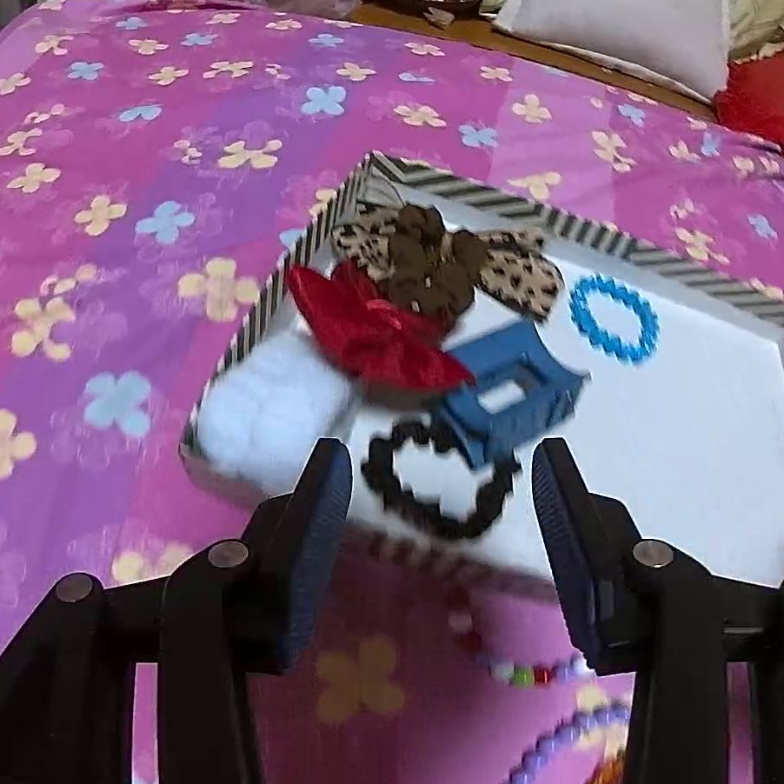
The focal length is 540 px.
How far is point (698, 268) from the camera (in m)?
0.328
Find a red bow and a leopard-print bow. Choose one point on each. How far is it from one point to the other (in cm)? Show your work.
Red bow: at (378, 341), depth ≈ 20.3 cm
Leopard-print bow: at (426, 270), depth ≈ 27.0 cm
Gap across the image ≈ 3.6 cm
Depth gap = 27.0 - 20.3 = 6.7 cm
Distance = √(gap across the image² + depth gap²) = √(3.6² + 6.7²) = 7.6 cm
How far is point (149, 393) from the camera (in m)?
0.232
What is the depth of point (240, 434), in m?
0.174
